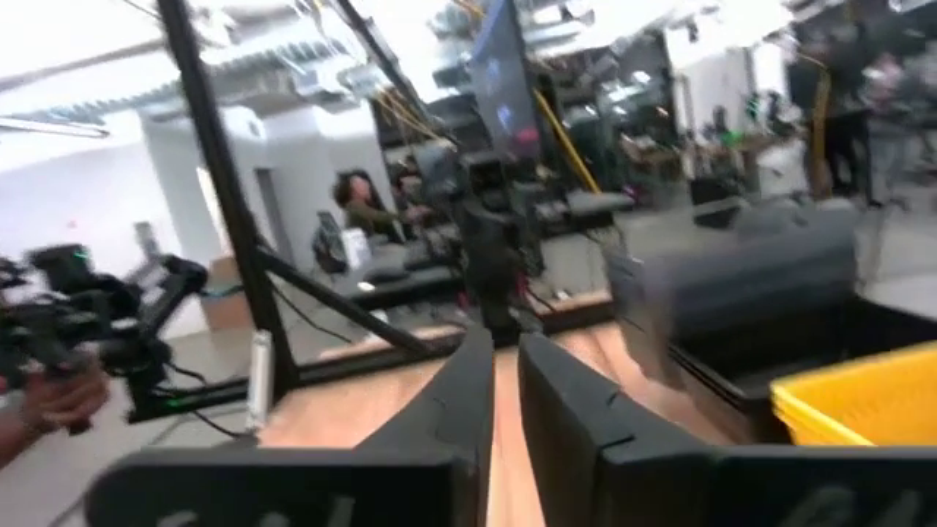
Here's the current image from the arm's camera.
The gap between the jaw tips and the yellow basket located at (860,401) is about 13.9 in.
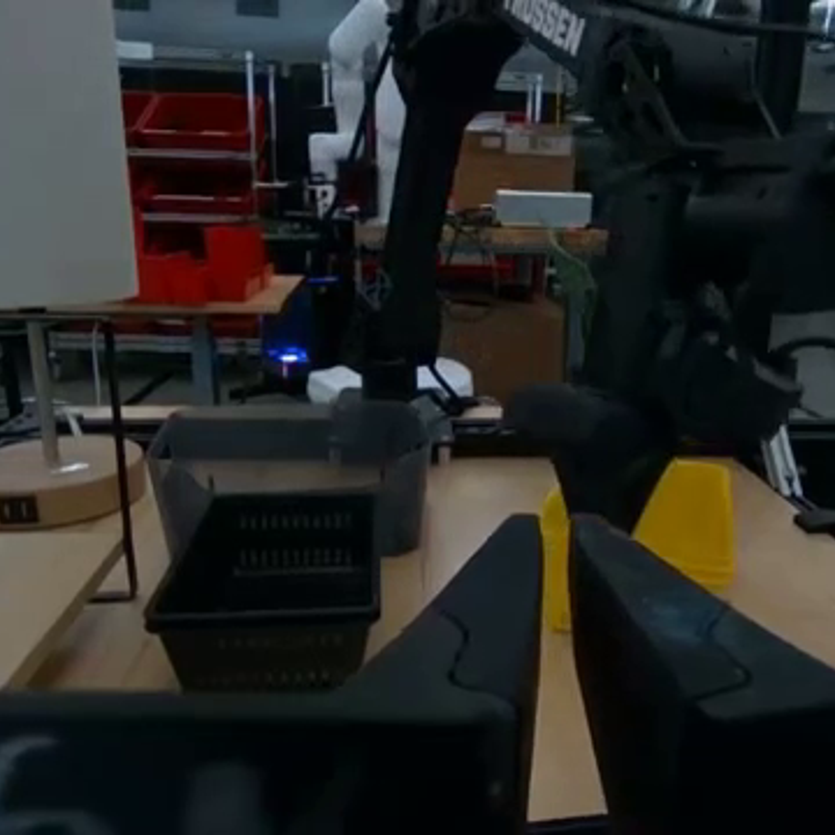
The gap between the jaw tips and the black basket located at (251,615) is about 11.8 in.
